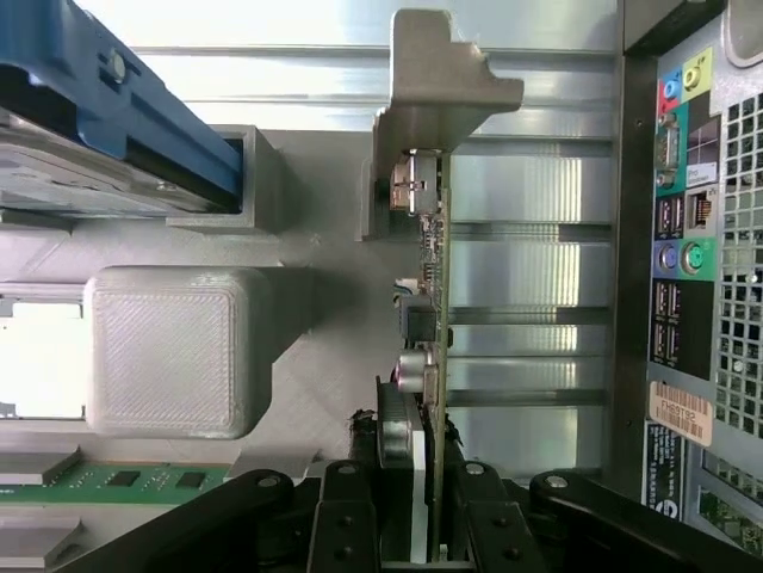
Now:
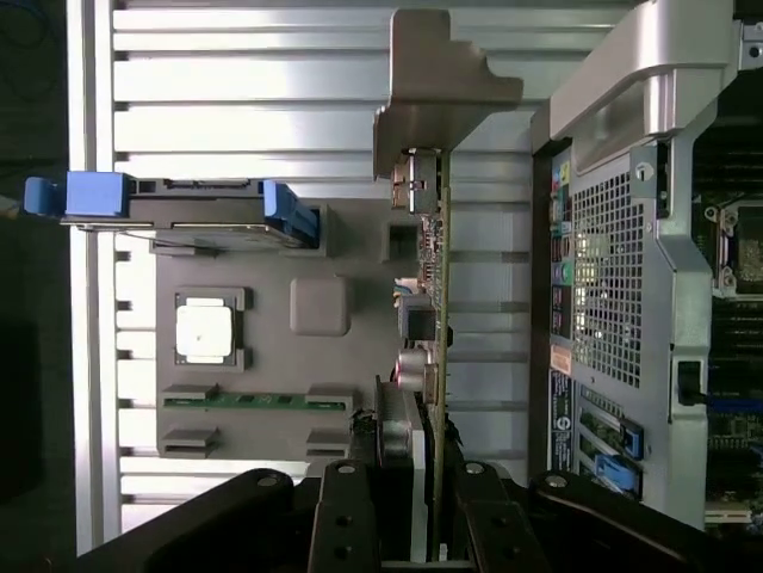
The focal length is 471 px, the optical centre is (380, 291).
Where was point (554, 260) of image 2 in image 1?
[662, 237]
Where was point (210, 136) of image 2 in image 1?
hidden
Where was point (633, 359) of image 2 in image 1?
out of view
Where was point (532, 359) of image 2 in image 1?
[616, 403]
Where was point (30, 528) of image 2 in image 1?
out of view
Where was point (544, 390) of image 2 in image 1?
[636, 456]
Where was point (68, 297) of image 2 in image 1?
out of view
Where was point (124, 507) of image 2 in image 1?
out of view
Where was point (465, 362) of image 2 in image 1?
[497, 405]
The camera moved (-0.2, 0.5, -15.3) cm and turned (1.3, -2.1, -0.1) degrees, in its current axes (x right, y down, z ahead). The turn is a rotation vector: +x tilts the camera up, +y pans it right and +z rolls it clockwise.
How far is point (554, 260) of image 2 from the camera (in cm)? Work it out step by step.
In image 1: (662, 237)
Lens distortion: small
Without the rotation = (662, 237) rotated by (-1.3, 2.1, 0.1) degrees = (685, 247)
Shift in x = 685 - 554 = 131 px
Pixels from centre = 685 - 380 = 305 px
Depth = (focal length * move right - pixels from centre * move ahead) / shift = (471 * (-0.2) - 305 * (-15.3)) / 131 = (-94.2 - (-4666.5)) / 131 = 4572.3 / 131 = 34.9 cm
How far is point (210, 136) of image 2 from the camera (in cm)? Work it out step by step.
In image 1: hidden, so can't triangulate
Depth by eye ~ 37.4 cm
